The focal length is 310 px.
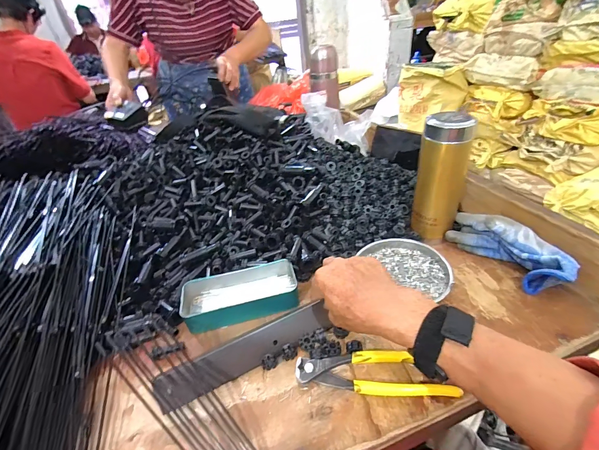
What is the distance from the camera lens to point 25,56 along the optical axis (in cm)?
152.3

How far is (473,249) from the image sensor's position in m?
0.469

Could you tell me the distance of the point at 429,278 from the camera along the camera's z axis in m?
0.439

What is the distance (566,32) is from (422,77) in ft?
2.334

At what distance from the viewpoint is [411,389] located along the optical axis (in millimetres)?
323

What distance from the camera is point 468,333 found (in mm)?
241

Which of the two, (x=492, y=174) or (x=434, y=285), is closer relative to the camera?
(x=434, y=285)

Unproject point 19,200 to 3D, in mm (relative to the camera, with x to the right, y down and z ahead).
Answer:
(-446, -39, 498)

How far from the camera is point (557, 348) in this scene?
1.125ft

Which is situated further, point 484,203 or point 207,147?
point 207,147

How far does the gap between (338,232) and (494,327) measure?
24.2 cm

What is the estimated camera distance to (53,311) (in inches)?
14.81

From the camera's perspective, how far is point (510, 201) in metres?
0.450

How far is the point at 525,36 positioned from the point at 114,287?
6.663ft

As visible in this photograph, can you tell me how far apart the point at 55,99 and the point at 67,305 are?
179.6cm

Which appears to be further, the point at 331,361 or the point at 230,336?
the point at 230,336

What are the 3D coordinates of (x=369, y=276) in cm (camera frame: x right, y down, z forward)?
(7.0, 5.2, 31.4)

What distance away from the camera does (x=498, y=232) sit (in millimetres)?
423

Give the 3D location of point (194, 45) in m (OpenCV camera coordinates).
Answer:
(-0.370, -0.629, 1.100)

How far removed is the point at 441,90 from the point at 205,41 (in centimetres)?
142.2

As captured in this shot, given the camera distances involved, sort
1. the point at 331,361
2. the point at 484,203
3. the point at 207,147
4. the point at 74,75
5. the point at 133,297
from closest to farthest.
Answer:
the point at 331,361, the point at 133,297, the point at 484,203, the point at 207,147, the point at 74,75

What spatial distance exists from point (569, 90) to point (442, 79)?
61.3 centimetres

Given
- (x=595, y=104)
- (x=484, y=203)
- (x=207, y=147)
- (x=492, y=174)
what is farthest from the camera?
(x=492, y=174)
